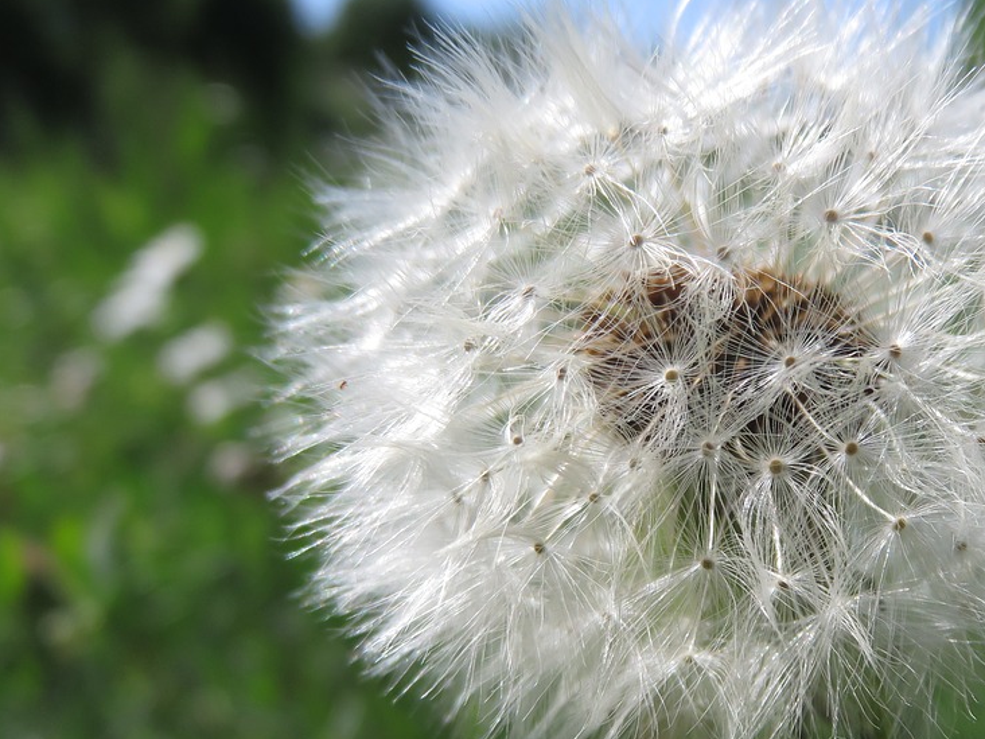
Q: Find the depth of the brown seed head center. Report lengths in cm.
A: roughly 7.3 cm
Q: what depth is pixel 859,431 at
Report lengths in cm.
A: roughly 7.2 cm
Q: Judge whether pixel 721,162 lies more than 3 cm away from the camera. Yes or no?
A: yes
Q: Checking: how far is the dandelion seed from my camera right now (cm)?
A: roughly 7.2 cm
Q: How far does pixel 887,430 lie from the point of view of this shot (cm)?
A: roughly 7.1 cm
Q: Estimate the distance between the camera and pixel 785,416. Report lengths in cm.
A: roughly 7.2 cm
